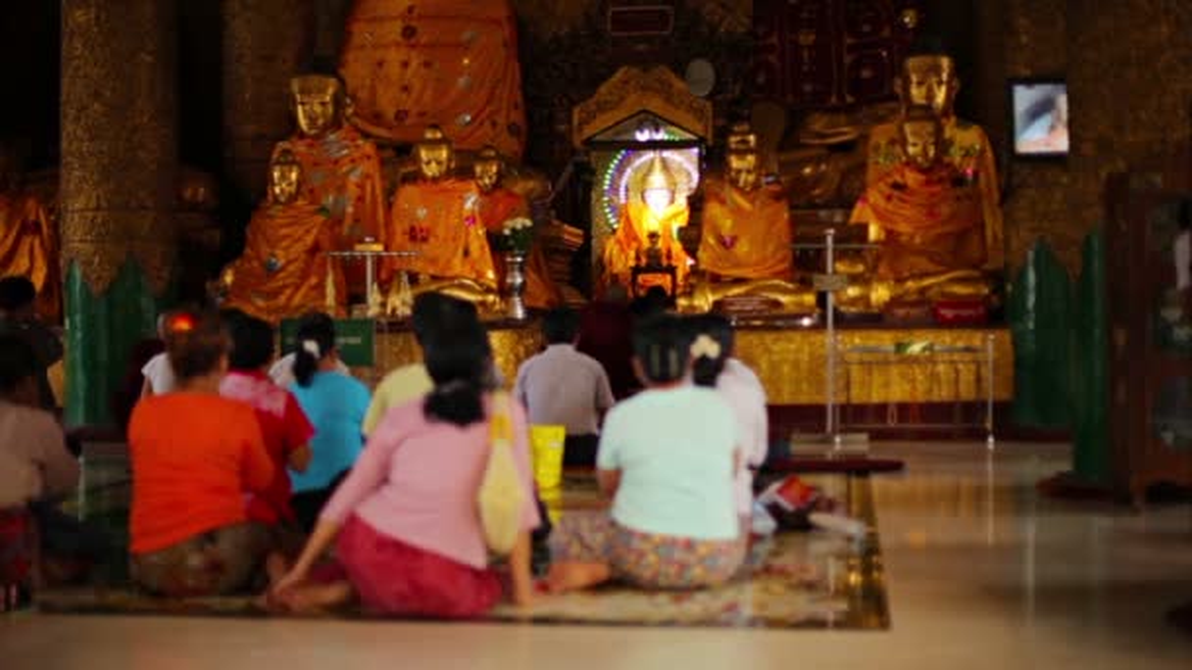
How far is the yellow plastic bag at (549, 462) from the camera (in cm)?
844.5
